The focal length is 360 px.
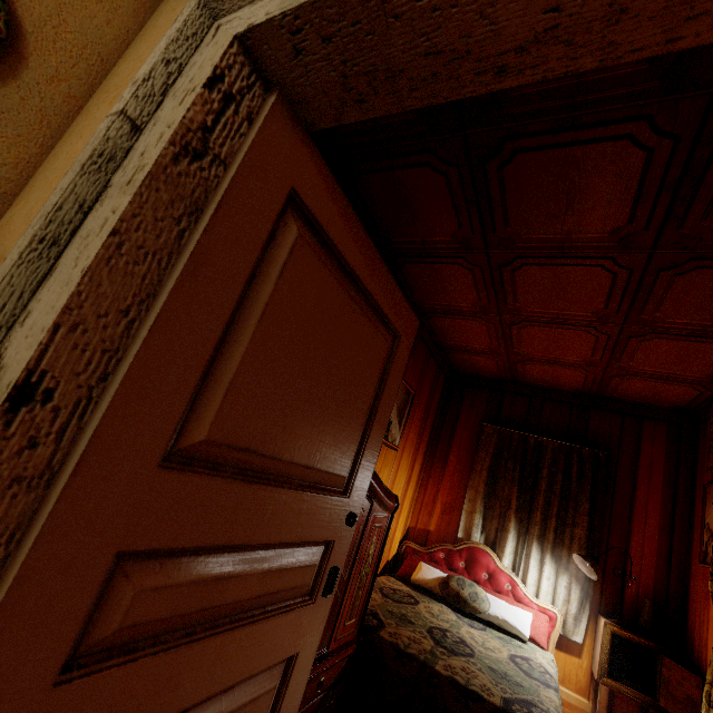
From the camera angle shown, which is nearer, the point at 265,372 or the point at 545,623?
the point at 265,372

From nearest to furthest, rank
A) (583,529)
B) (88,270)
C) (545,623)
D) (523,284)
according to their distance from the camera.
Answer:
1. (88,270)
2. (523,284)
3. (545,623)
4. (583,529)

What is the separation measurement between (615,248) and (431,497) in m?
3.25

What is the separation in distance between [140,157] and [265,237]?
10.5 inches

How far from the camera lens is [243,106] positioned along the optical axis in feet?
2.49

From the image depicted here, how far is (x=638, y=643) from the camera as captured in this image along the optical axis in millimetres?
2785

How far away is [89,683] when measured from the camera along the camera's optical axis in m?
0.63

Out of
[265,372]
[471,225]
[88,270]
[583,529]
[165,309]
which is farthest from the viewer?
[583,529]

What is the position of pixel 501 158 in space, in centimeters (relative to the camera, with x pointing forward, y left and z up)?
(166, -68, 92)

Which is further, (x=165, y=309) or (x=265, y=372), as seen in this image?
(x=265, y=372)

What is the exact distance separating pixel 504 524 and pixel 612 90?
3641mm

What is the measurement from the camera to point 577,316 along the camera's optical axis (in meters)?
2.63

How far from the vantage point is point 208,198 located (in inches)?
28.5

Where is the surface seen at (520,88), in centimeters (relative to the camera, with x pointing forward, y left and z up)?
(137, -63, 103)

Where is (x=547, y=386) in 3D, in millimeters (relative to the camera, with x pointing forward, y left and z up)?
(4066, -2179, -337)

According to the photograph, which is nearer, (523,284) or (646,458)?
(523,284)

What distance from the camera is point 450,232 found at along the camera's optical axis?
224 centimetres

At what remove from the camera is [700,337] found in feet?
7.80

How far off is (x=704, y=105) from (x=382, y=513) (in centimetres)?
227

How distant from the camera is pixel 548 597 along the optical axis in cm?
334

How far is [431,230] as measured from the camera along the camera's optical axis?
89.7 inches

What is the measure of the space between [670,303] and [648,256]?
49 cm

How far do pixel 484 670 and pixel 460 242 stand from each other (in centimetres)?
265
